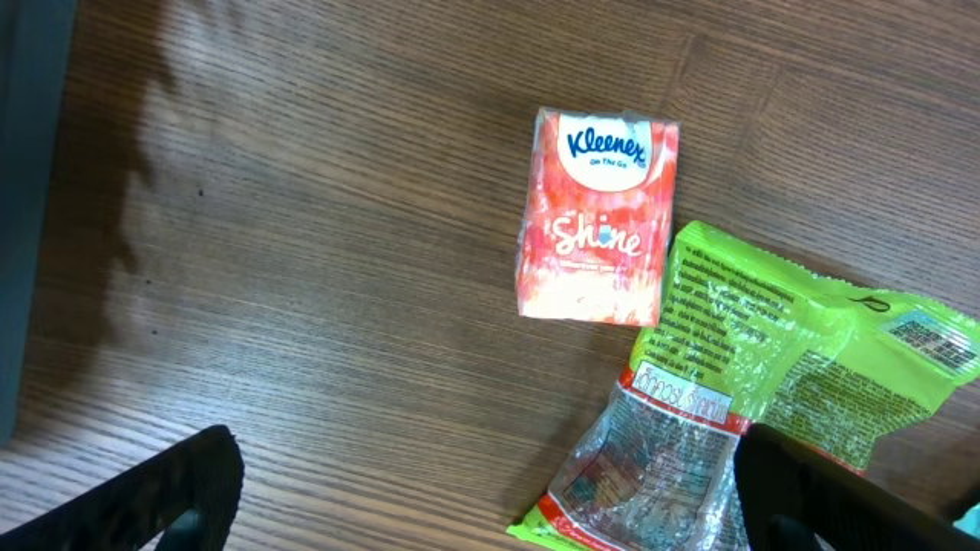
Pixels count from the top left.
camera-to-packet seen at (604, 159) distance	6.7 inches.
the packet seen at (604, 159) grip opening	2.0 inches.
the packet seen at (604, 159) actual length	2.9 inches.
